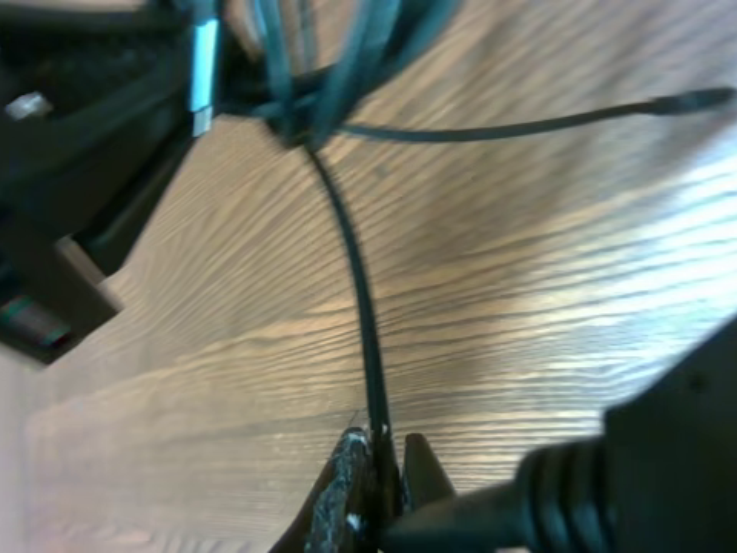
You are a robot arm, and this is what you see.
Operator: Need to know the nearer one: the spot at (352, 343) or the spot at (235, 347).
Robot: the spot at (352, 343)
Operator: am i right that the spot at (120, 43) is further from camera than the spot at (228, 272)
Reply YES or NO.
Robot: NO
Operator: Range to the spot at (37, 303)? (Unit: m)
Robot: 0.125 meters
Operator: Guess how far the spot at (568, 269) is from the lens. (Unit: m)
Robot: 0.232 meters
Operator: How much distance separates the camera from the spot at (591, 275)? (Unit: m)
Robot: 0.225 meters
